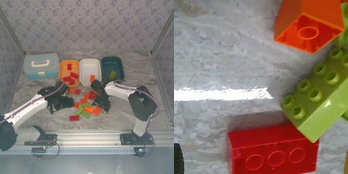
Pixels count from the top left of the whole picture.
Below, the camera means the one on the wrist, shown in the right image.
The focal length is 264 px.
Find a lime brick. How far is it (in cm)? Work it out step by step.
Pixel: (330, 93)
Edge pixels: (312, 74), (347, 108)
Size in the image = sqrt((347 - 312)^2 + (108 - 74)^2) = 49 px
Physical size: about 3.4 cm
Distance = focal length * physical size / size in the image = 264 * 3.4 / 49 = 18.3 cm
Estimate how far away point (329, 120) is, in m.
0.17
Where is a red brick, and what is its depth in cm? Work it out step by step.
Pixel: (273, 154)
Edge pixels: (231, 159), (319, 144)
Size in the image = sqrt((319 - 231)^2 + (159 - 144)^2) = 89 px
Physical size: about 6.4 cm
Distance = focal length * physical size / size in the image = 264 * 6.4 / 89 = 19.0 cm
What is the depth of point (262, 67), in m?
0.18
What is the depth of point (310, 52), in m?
0.18
